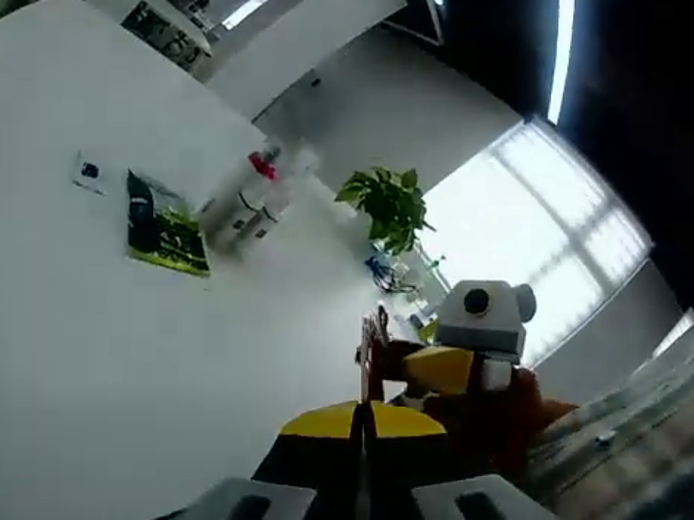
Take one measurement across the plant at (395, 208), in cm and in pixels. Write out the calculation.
Actual span ≈ 32.1 cm
Edges: (365, 173), (416, 232)
Span in the image = √((416 − 365)² + (232 − 173)²) = 78 px
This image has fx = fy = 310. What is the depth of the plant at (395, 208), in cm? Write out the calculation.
Distance = focal length × actual span ÷ span in the image = 310 × 32.1 ÷ 78 = 127.6 cm
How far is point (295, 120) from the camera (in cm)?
336.7
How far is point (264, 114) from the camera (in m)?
3.54
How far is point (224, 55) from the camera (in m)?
2.21
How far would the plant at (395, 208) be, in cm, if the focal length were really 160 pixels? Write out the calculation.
Distance = focal length × actual span ÷ span in the image = 160 × 32.1 ÷ 78 = 65.8 cm
